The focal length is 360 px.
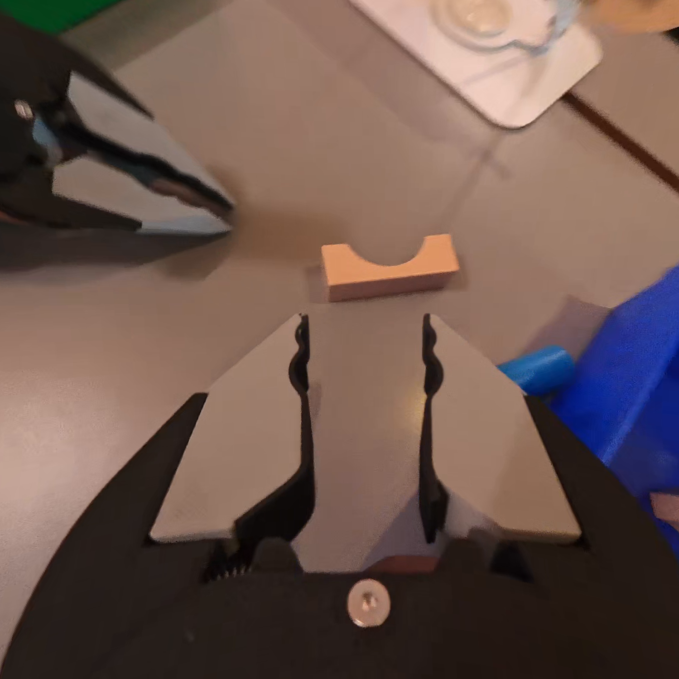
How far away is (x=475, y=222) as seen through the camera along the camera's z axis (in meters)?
0.295

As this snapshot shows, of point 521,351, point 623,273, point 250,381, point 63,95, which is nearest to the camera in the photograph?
point 250,381

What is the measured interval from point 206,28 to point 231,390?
1.222ft

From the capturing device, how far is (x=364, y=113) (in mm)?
318

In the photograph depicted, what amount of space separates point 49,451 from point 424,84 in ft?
1.311

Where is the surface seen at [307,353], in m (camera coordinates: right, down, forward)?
(-0.010, 0.005, 0.127)

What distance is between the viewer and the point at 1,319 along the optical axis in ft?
0.812

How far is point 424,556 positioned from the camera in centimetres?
22.0

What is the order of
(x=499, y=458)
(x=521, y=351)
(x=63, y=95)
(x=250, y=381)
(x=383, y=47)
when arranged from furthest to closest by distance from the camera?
(x=383, y=47) → (x=521, y=351) → (x=63, y=95) → (x=250, y=381) → (x=499, y=458)

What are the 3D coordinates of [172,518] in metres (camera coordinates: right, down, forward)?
(-0.029, 0.032, 0.065)

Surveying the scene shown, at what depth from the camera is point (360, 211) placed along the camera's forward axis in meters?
0.290

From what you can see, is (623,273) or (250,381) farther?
(623,273)

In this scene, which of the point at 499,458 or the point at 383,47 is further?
the point at 383,47

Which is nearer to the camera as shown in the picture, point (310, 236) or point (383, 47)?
point (310, 236)

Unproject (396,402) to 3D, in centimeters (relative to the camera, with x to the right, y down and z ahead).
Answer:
(4.0, 4.4, 24.8)

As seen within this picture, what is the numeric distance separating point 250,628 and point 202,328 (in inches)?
8.91

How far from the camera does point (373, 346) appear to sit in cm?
25.8

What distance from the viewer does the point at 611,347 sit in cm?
22.1

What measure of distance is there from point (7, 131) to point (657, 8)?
1.119 ft

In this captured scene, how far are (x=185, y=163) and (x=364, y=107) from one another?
0.551 feet

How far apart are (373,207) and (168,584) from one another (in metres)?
0.280

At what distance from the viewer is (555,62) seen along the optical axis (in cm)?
35.0

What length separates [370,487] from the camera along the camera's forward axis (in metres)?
0.230
